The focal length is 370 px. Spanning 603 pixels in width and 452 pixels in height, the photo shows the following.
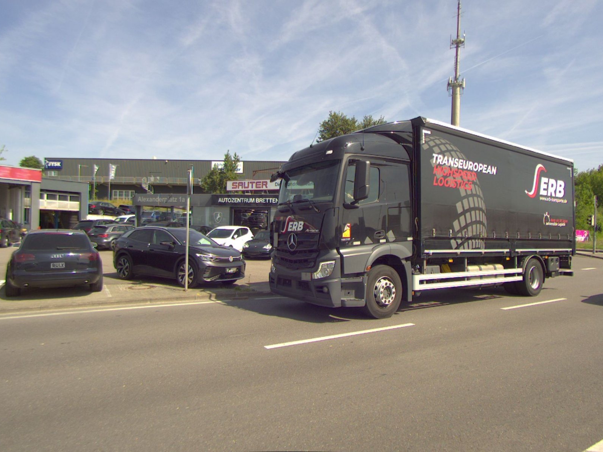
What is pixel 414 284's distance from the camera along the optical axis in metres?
7.75

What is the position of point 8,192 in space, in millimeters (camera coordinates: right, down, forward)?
(-23333, -2573, 29144)

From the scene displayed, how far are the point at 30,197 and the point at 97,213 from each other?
331 inches

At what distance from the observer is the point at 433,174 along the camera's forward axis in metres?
8.15

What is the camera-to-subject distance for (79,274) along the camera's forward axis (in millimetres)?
8021

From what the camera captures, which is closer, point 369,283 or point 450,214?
point 369,283

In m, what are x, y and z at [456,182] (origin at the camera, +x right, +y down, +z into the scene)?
(3.51, -0.94, 8.48)

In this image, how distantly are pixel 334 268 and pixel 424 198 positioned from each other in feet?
8.80

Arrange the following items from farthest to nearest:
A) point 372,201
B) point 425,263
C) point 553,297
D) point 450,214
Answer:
point 553,297, point 450,214, point 425,263, point 372,201

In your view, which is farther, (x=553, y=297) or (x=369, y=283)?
(x=553, y=297)

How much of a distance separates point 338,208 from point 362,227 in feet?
1.89

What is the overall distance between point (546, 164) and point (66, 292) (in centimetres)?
1313

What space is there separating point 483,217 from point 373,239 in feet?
12.1

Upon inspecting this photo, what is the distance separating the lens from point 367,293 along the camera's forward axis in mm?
7004

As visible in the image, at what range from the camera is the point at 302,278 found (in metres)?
8.04

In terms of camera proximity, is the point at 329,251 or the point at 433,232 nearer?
the point at 329,251

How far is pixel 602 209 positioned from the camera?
73443 millimetres

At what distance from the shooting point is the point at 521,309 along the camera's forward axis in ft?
26.2

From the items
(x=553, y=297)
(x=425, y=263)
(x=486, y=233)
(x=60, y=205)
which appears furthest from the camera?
(x=60, y=205)

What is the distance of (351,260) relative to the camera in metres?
7.10

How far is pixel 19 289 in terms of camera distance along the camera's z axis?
8641mm

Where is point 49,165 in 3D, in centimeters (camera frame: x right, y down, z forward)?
(-4956, -1139, 7199)

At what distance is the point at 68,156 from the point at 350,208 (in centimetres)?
8072
